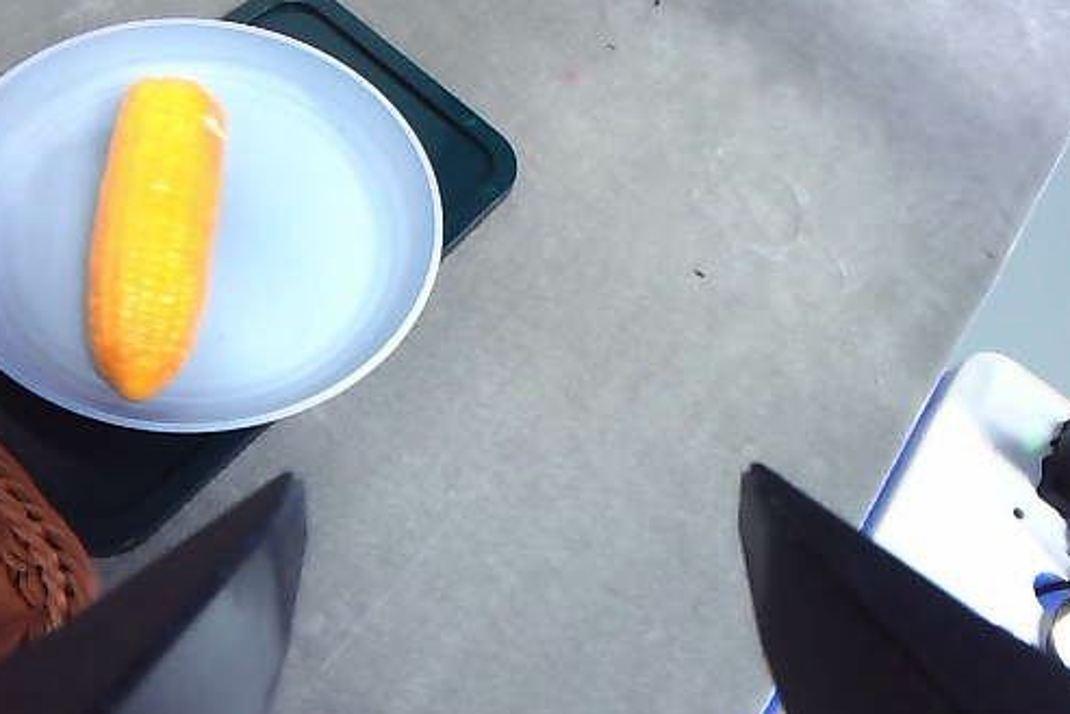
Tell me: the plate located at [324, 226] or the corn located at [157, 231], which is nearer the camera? corn
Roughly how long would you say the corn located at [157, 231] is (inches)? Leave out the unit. 5.5
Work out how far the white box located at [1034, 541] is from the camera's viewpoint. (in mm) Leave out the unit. 473
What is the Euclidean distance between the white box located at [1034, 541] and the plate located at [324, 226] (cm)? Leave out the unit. 36.8
